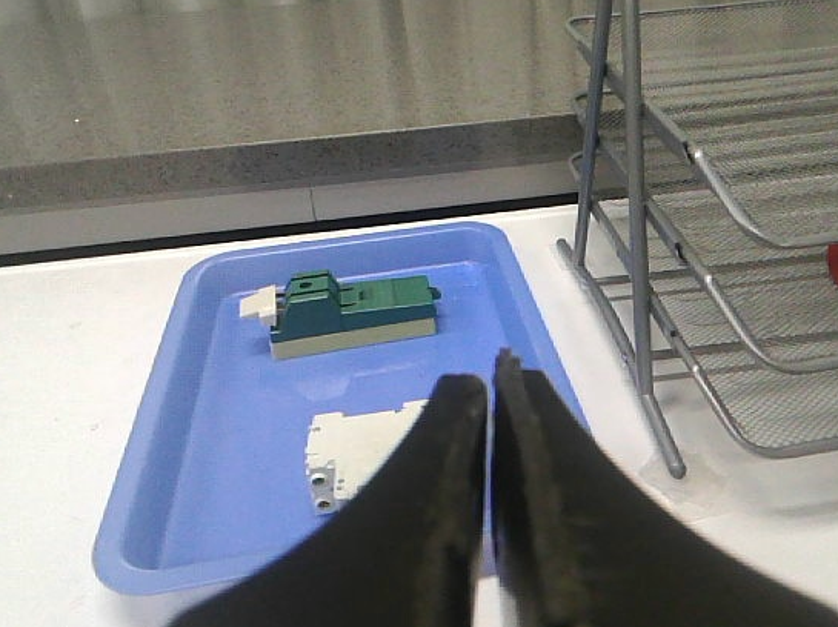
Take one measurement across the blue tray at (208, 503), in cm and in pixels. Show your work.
Actual size ≈ 29.0 cm
Edge pixels: (120, 466), (524, 280)
Apparent size = √((524 − 120)² + (466 − 280)²) = 445 px
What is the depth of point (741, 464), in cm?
44.1
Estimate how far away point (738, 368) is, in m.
0.497
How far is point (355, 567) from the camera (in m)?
0.068
